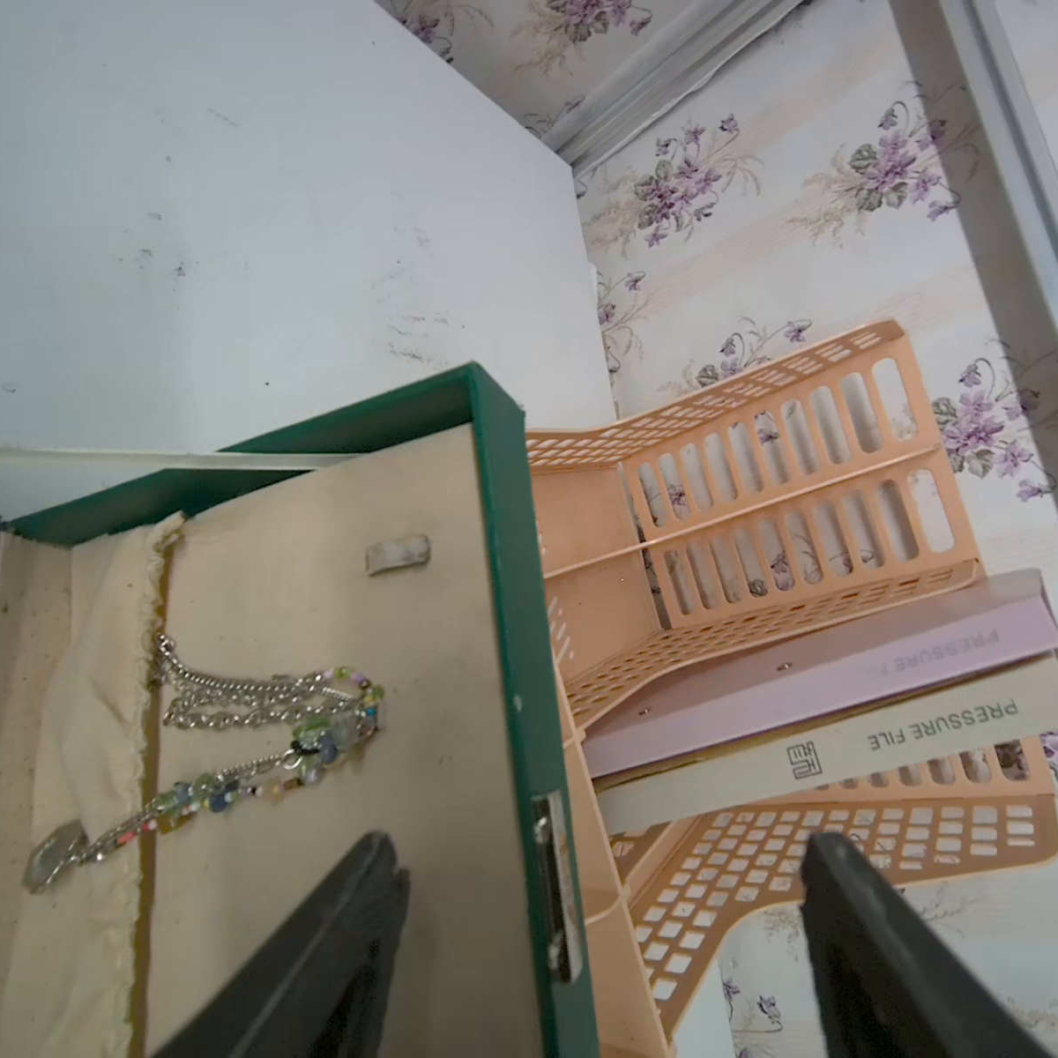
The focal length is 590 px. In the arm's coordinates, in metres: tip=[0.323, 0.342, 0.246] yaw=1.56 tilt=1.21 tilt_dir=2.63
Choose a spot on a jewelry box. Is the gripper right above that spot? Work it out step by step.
Jewelry box: pixel (493, 550)
Spot straight below the gripper: (247, 865)
Offset right in the picture ≈ -0.002 m
Offset up in the picture ≈ 0.061 m
Picture right, in the arm's axes = (cos(yaw), sin(yaw)) = (cos(1.56), sin(1.56)) = (0.011, 1.000)
Picture up, in the arm's axes = (-sin(yaw), cos(yaw)) = (-1.000, 0.011)
Move = offset right × picture right + offset up × picture up = -0.002 × (0.011, 1.000) + 0.061 × (-1.000, 0.011) = (-0.061, -0.001) m
Goal = tip + move = (0.323, 0.342) + (-0.061, -0.001) = (0.262, 0.341) m
Distance to move = √((-0.061)² + (-0.001)²) = 0.061 m
Lined up (within 0.02 m)? 0.061 ≥ 0.02, so no
